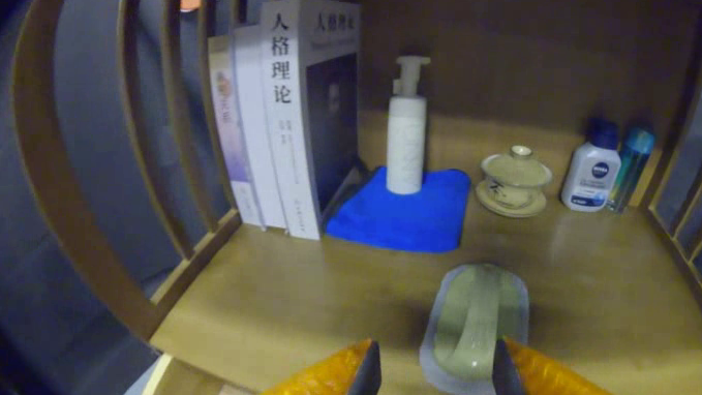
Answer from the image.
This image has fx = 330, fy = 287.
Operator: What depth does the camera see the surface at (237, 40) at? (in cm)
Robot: 25.1 centimeters
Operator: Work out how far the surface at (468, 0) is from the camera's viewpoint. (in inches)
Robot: 11.7 inches
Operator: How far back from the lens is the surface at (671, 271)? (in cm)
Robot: 22.3 centimeters
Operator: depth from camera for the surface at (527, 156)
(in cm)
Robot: 33.2 centimeters
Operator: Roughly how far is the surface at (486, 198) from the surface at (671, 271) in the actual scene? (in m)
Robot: 0.246 meters
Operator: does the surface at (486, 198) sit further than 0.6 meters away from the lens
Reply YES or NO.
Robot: NO
